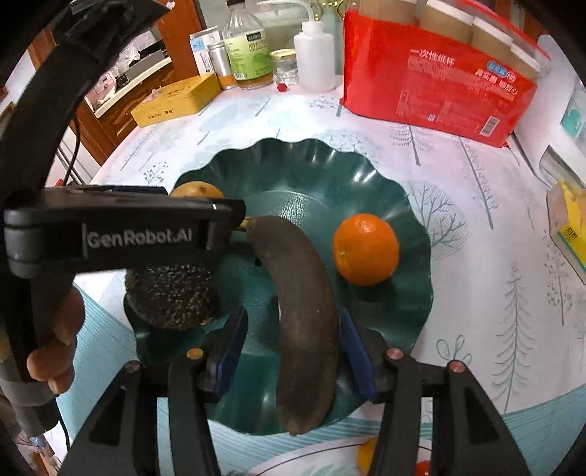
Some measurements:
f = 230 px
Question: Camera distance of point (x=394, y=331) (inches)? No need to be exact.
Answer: Point (x=394, y=331) sits about 5 in away.

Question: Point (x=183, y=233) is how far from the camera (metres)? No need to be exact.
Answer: Approximately 0.07 m.

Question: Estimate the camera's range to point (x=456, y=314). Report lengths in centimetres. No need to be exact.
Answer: It's about 14 cm away.

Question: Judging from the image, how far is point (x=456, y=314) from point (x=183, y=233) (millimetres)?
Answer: It's about 185 mm.

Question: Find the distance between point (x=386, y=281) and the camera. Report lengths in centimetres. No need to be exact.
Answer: Roughly 14 cm from the viewpoint.

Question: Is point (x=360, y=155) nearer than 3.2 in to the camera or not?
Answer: No.

